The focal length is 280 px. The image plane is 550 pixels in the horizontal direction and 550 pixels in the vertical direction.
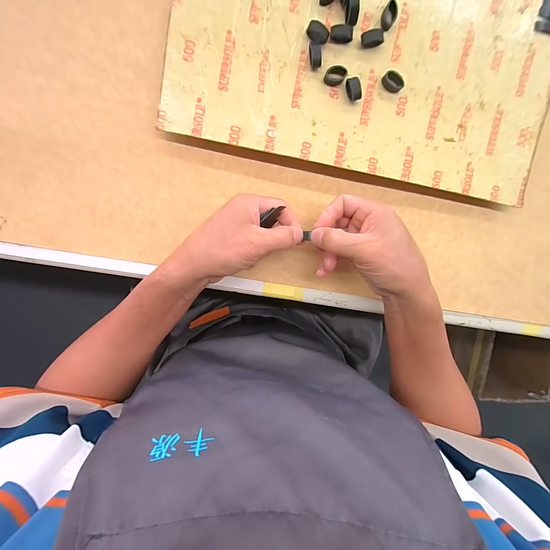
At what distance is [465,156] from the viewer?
30.2 cm

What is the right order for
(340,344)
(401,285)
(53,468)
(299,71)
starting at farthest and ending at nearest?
1. (340,344)
2. (299,71)
3. (401,285)
4. (53,468)

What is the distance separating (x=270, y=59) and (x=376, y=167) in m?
0.148

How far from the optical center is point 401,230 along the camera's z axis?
0.251 meters

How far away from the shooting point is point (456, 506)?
0.179m

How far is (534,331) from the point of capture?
0.352 m

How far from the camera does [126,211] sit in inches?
11.70

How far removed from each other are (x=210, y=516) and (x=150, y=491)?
3.8 centimetres

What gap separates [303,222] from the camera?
317 millimetres

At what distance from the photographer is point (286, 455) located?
181 millimetres

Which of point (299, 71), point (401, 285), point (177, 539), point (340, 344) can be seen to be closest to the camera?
point (177, 539)

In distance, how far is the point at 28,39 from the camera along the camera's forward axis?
0.266 meters

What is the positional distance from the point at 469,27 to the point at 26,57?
0.438 m

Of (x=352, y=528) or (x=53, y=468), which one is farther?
(x=53, y=468)

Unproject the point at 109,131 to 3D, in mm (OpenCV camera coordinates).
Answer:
(-168, -145, 284)

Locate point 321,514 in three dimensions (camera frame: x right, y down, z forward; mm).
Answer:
(25, 130, 152)

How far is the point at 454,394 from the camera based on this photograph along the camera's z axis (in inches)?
11.95

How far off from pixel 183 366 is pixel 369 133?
0.303 metres

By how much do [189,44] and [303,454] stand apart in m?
0.357

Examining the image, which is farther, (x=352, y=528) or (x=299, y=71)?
(x=299, y=71)

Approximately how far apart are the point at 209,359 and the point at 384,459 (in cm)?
17.6

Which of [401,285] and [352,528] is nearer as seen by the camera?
[352,528]

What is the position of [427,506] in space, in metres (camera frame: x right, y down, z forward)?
(0.094, 0.143, 0.173)
